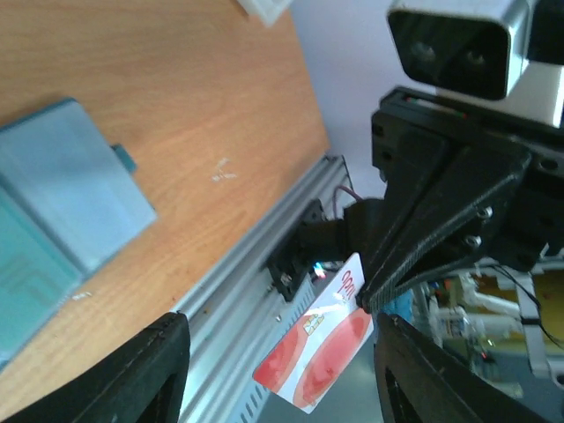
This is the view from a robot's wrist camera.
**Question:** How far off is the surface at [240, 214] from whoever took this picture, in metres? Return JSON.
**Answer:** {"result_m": 0.401}

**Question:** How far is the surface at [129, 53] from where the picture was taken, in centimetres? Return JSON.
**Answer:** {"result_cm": 29.4}

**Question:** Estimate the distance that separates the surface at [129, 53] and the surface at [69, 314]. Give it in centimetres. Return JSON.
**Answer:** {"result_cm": 21.4}

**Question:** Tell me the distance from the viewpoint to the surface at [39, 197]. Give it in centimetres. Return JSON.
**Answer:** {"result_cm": 20.4}

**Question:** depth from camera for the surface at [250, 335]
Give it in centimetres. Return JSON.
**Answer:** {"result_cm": 38.0}

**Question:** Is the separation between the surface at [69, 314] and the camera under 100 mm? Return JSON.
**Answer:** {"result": false}

